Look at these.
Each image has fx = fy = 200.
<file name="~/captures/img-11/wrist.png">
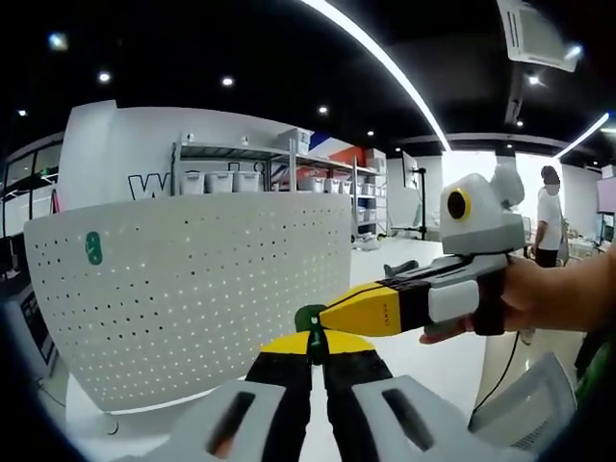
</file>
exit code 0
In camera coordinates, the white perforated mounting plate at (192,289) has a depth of 0.9 ft.
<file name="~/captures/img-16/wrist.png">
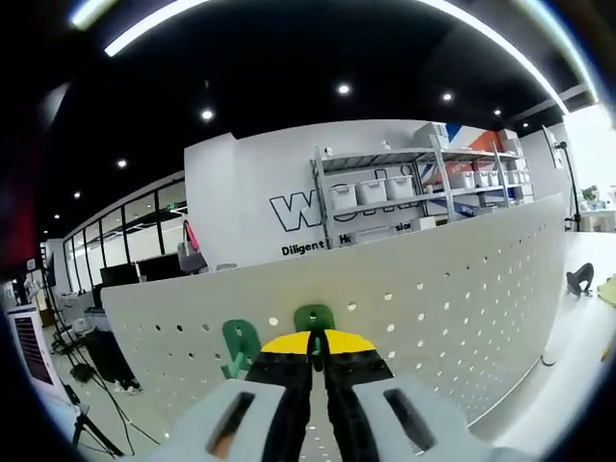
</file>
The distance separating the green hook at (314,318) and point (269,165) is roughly 8.6 ft.
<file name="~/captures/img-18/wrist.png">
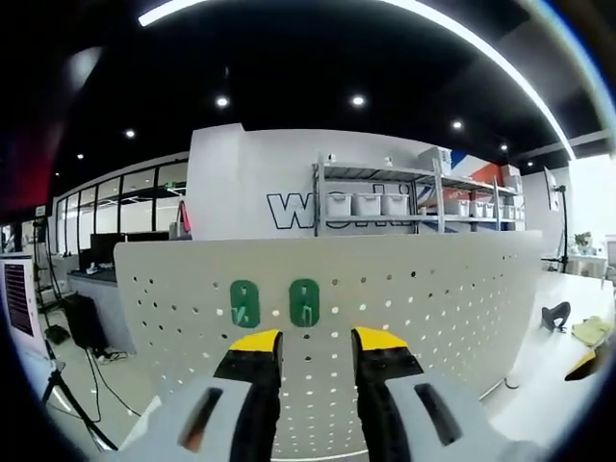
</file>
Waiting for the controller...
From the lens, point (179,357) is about 0.5 ft away.
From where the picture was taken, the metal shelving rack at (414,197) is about 8.8 ft away.
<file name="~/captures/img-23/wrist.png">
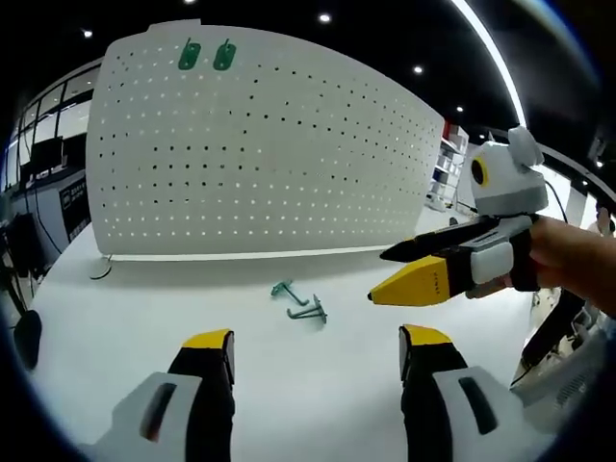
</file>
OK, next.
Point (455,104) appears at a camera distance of 9.2 ft.
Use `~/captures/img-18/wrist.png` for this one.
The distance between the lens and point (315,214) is 8.6 ft.
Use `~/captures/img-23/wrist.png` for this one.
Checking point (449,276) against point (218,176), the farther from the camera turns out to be point (218,176).
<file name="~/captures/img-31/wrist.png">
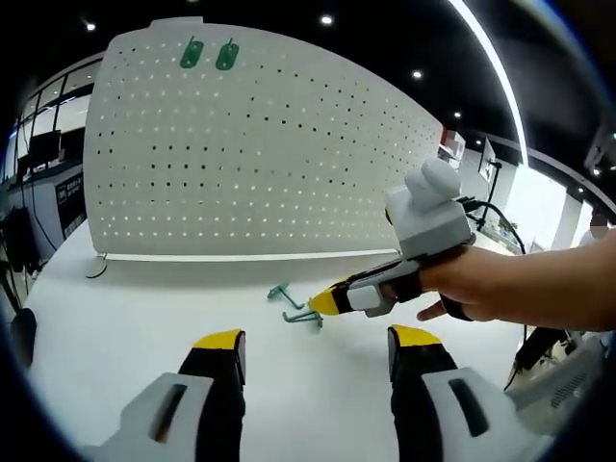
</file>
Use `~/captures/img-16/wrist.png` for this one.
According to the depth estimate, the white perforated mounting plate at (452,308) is 0.4 ft from the camera.
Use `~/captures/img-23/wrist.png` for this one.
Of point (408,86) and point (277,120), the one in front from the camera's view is point (277,120).
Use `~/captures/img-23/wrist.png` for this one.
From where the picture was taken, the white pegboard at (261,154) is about 0.9 ft away.
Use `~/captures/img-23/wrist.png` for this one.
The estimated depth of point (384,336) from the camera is 0.8 ft.
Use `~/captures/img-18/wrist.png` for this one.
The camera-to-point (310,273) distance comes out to 0.5 ft.
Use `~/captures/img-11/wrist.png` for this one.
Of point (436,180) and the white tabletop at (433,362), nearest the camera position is the white tabletop at (433,362).
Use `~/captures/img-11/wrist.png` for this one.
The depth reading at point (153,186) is 6.1 ft.
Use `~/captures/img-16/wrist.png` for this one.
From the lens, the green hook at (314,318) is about 0.4 ft away.
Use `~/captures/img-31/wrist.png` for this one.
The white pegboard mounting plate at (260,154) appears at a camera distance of 0.9 ft.
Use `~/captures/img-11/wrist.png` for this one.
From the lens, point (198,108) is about 6.8 ft away.
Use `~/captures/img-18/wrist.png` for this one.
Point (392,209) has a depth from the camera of 6.9 ft.
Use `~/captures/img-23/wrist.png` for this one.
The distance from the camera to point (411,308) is 1.0 ft.
